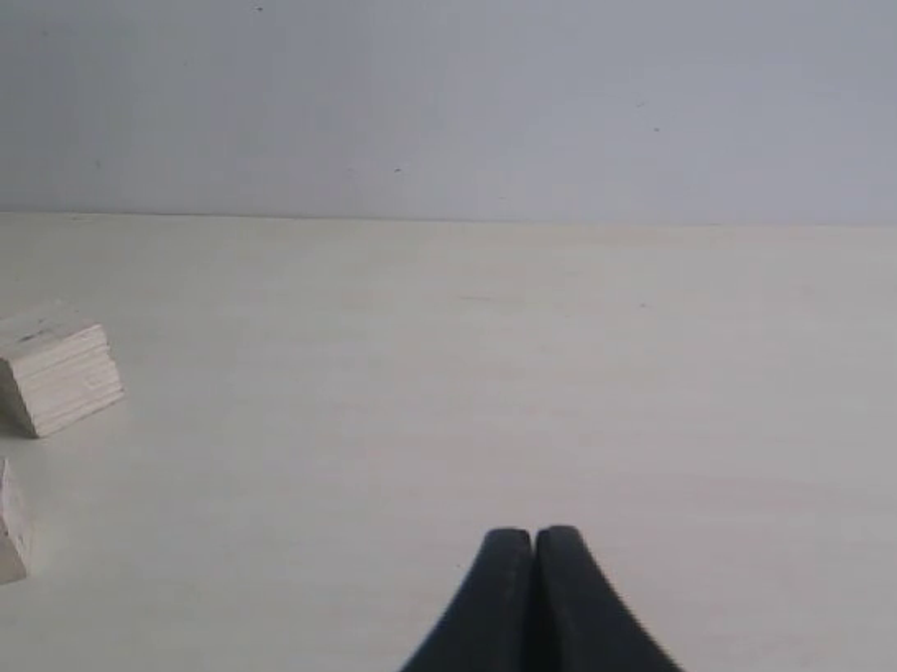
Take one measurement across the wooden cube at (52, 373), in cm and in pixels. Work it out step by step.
Physical span ≈ 6.4 cm
Opposite edges: (33, 312), (69, 424)
Span in the image = √((69 − 33)² + (424 − 312)²) = 118 px
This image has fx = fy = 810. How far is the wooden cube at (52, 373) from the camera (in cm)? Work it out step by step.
Distance = focal length × physical span / span in the image = 810 × 6.4 / 118 = 43.9 cm
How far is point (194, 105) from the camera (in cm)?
63.9
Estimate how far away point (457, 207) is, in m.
0.68
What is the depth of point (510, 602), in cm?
9.2
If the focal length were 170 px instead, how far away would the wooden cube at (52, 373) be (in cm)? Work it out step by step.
Distance = focal length × physical span / span in the image = 170 × 6.4 / 118 = 9.2 cm
